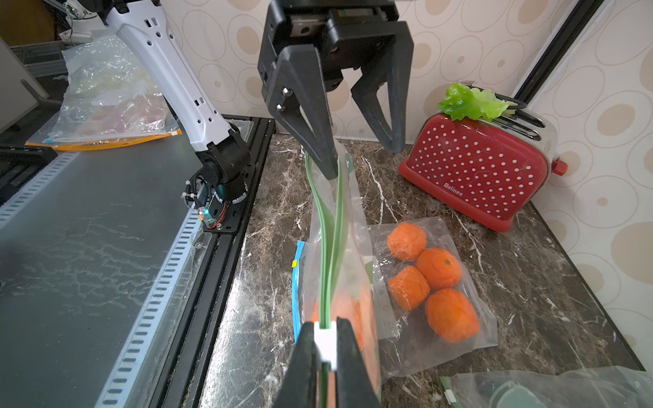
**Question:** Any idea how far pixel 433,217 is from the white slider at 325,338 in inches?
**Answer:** 20.6 in

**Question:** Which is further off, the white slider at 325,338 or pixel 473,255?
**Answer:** pixel 473,255

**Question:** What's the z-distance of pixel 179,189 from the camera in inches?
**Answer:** 21.1 in

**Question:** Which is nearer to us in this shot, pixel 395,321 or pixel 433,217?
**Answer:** pixel 395,321

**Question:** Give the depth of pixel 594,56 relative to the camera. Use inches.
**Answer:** 19.9 in

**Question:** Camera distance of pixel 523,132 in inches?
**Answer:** 17.0 in

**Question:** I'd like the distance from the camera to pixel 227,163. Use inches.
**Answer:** 16.7 in

